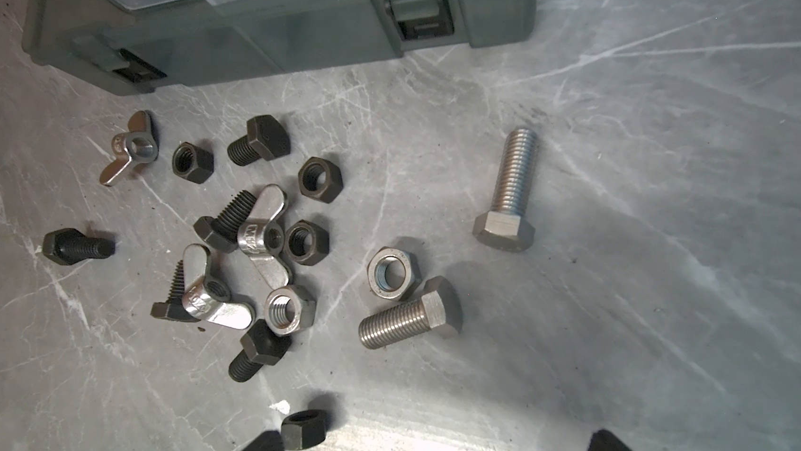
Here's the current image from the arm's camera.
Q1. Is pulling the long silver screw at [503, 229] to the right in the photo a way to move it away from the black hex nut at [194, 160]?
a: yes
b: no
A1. a: yes

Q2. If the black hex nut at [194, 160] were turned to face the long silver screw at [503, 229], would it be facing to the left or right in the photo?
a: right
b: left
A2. a: right

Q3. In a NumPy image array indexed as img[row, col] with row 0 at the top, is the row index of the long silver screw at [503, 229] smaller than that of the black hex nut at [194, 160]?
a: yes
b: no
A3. b: no

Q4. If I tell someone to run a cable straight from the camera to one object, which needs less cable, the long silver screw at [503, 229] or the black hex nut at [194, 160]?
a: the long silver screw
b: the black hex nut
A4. a: the long silver screw

